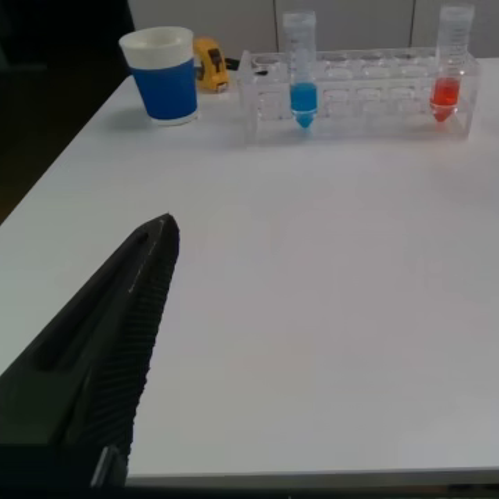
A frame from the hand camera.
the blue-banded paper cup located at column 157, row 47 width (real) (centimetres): 6.3
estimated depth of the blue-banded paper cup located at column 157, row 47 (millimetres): 455
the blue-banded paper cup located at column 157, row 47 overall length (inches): 4.2
